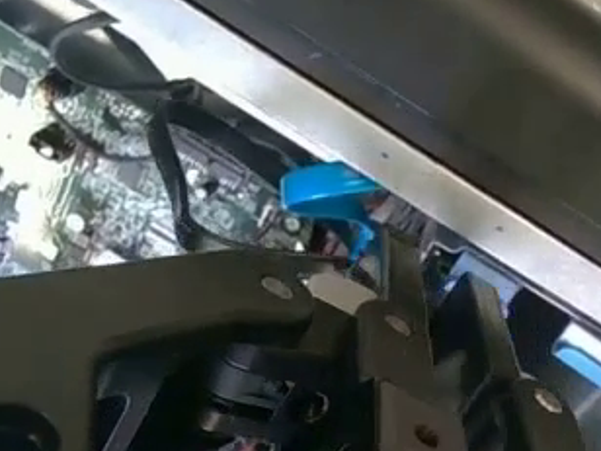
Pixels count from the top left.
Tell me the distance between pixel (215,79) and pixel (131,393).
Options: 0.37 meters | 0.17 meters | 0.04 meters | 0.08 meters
0.08 meters
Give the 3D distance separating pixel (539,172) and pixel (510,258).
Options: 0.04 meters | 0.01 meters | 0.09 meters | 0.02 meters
0.02 meters
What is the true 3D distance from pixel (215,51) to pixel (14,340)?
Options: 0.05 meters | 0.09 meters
0.09 meters
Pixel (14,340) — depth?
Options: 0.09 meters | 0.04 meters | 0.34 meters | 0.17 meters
0.09 meters
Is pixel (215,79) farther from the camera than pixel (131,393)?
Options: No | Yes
Yes
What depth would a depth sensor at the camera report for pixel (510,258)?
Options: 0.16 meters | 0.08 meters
0.16 meters
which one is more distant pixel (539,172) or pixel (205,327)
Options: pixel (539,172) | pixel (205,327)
pixel (539,172)
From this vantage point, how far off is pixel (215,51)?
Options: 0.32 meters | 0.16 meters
0.16 meters
